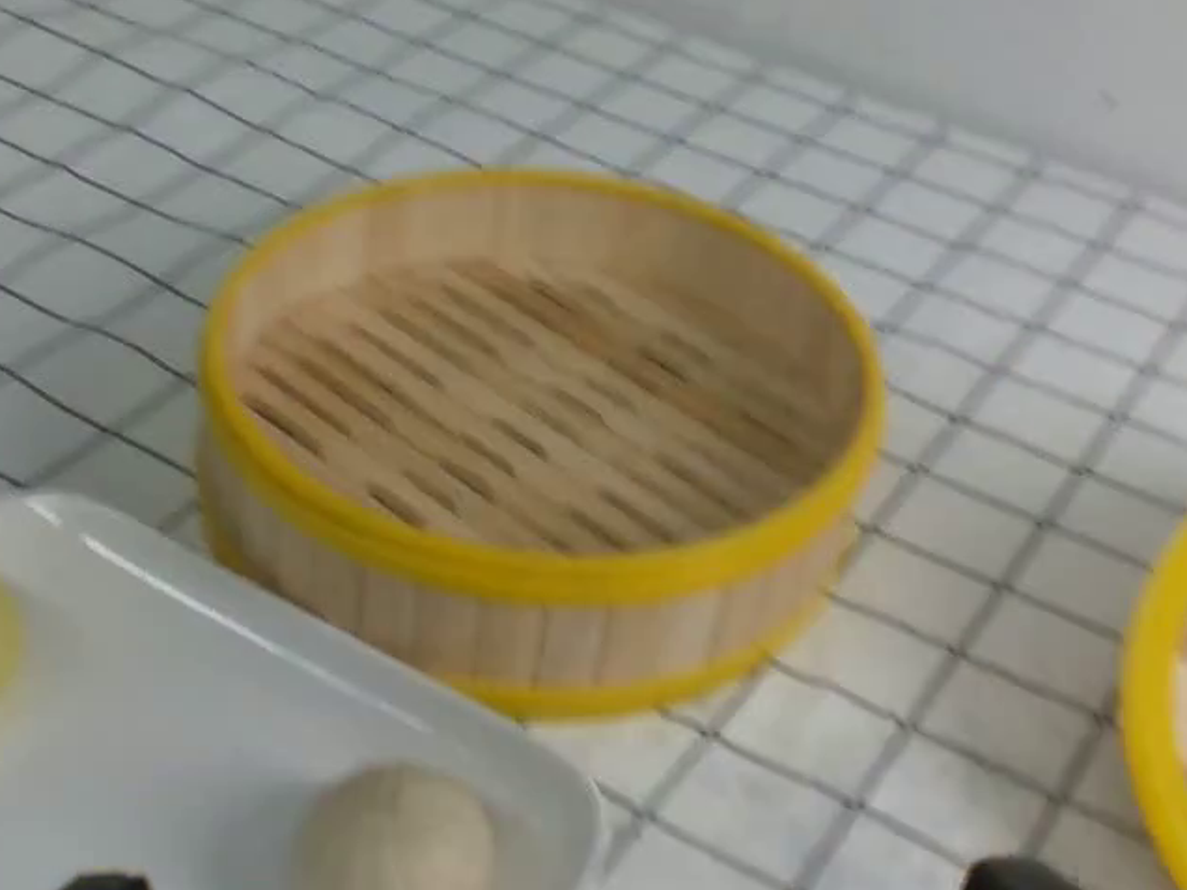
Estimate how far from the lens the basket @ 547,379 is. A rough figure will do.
60 cm.
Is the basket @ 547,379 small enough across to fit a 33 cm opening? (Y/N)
Y.
